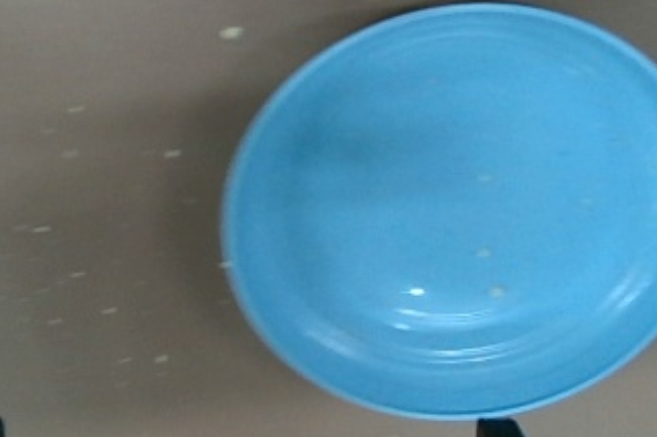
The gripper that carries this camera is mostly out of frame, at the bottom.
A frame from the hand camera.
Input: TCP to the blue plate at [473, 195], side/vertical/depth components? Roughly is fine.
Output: right by 3 inches, up by 1 inch, forward by 7 inches
